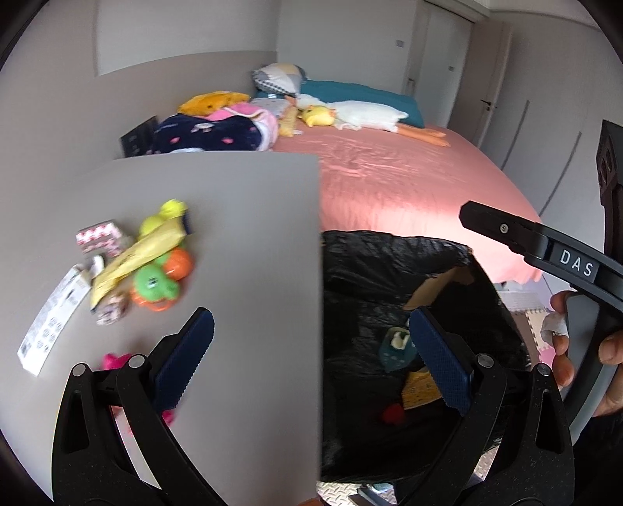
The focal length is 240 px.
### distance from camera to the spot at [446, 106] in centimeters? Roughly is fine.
314 centimetres

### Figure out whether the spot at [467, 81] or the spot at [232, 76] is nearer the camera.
The spot at [232, 76]

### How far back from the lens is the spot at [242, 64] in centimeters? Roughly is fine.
113 centimetres

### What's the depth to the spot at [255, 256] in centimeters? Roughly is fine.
24 centimetres

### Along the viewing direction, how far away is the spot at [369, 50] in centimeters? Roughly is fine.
204 centimetres

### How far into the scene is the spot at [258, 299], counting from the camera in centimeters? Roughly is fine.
21 centimetres

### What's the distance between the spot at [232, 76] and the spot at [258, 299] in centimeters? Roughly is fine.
137 centimetres

